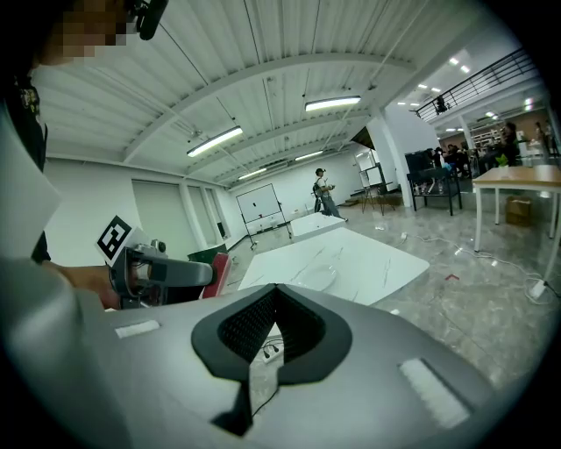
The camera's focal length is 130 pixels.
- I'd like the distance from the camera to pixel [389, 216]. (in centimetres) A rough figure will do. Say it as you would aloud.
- Two hundred seventy-four centimetres.
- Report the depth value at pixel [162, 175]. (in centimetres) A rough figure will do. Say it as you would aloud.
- Two hundred sixty-nine centimetres.
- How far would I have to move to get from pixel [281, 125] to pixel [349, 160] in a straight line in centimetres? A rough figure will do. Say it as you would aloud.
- Three hundred forty-four centimetres.
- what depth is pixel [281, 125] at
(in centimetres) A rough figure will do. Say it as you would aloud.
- Two hundred ninety-nine centimetres.
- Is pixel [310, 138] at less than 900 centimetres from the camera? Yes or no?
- Yes.
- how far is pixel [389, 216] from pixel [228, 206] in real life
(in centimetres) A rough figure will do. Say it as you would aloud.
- Five hundred thirty-one centimetres.
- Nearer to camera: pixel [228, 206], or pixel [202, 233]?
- Pixel [202, 233].
